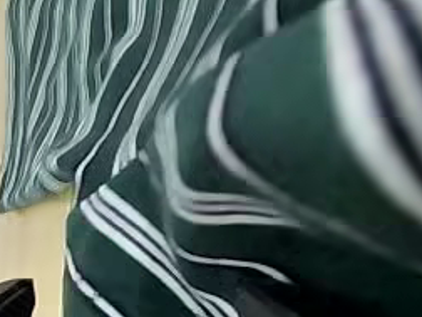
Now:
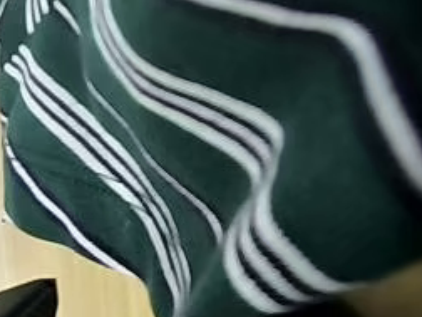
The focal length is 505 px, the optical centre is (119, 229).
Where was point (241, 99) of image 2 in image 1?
moved
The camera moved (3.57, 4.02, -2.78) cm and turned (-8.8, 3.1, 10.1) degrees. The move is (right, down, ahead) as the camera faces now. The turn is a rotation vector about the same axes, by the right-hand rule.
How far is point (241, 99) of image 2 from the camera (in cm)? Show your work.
Match in image 1: it moved, so can't triangulate
Depth ≈ 6.2 cm
